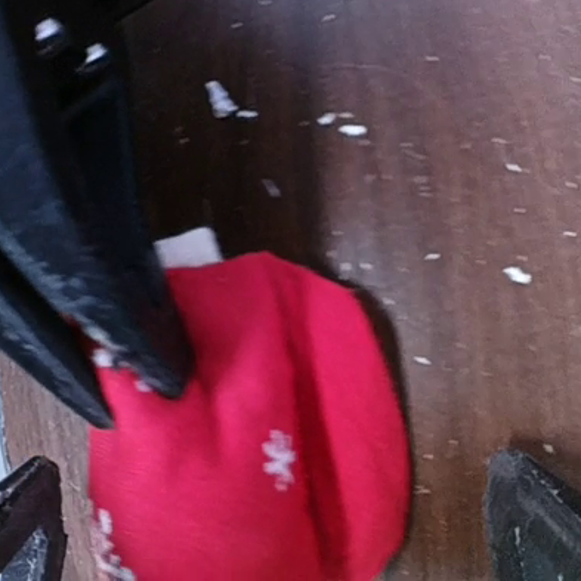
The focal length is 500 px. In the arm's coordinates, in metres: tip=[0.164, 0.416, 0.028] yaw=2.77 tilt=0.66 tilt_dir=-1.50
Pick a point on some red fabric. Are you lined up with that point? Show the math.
Red fabric: pixel (266, 476)
Where the gripper would land if it went straight down: (276, 492)
Error right in the picture ≈ 0.002 m
Error up in the picture ≈ 0.007 m
Picture right, in the arm's axes = (cos(yaw), sin(yaw)) = (cos(2.77), sin(2.77)) = (-0.932, 0.363)
Picture up, in the arm's axes = (-sin(yaw), cos(yaw)) = (-0.363, -0.932)
Move = error right × picture right + error up × picture up = 0.002 × (-0.932, 0.363) + 0.007 × (-0.363, -0.932) = (-0.004, -0.006) m
Target = tip + move = (0.164, 0.416) + (-0.004, -0.006) = (0.160, 0.410) m
Length of the move = √((-0.004)² + (-0.006)²) = 0.007 m
Lined up (within 0.02 m)? 0.007 < 0.02, so yes
